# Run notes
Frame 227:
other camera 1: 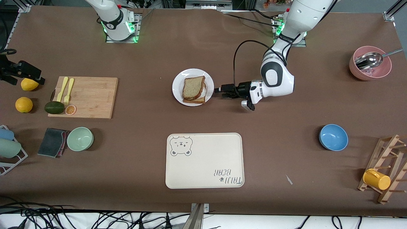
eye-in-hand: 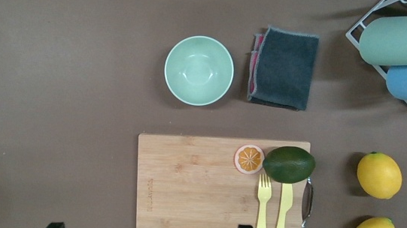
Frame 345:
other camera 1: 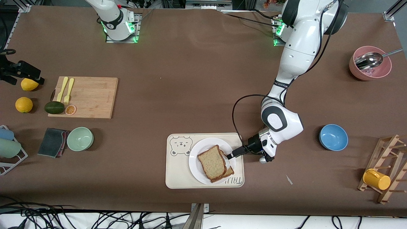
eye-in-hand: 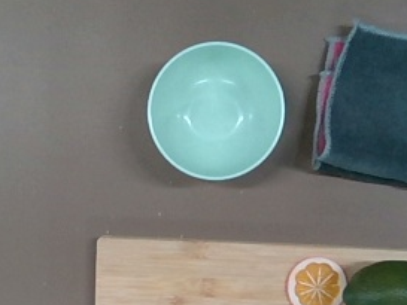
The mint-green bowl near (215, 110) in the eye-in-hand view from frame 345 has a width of five inches.
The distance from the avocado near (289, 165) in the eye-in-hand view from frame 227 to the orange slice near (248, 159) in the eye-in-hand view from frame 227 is three inches.
